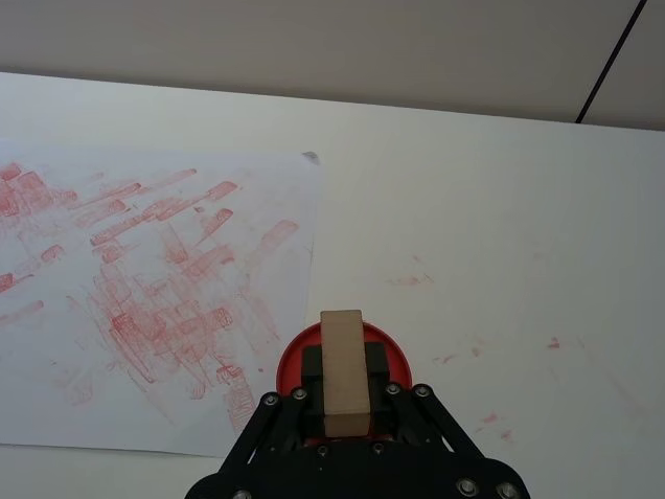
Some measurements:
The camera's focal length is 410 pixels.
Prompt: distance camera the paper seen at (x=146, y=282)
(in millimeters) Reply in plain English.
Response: From the lens, the paper seen at (x=146, y=282) is about 234 mm away.

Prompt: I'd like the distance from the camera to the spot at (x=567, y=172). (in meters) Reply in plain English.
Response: The distance from the camera to the spot at (x=567, y=172) is 0.310 m.

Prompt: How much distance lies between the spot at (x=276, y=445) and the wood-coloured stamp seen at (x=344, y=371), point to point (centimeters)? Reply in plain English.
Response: The vector from the spot at (x=276, y=445) to the wood-coloured stamp seen at (x=344, y=371) has a length of 4.1 cm.

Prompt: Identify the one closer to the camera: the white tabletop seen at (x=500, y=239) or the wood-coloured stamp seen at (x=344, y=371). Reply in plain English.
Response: Checking the white tabletop seen at (x=500, y=239) against the wood-coloured stamp seen at (x=344, y=371), the one with less depth is the wood-coloured stamp.

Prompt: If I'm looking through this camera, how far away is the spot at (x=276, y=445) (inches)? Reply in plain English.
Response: The spot at (x=276, y=445) sits 4.8 in from the camera.

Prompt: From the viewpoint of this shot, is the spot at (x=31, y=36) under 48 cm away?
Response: yes

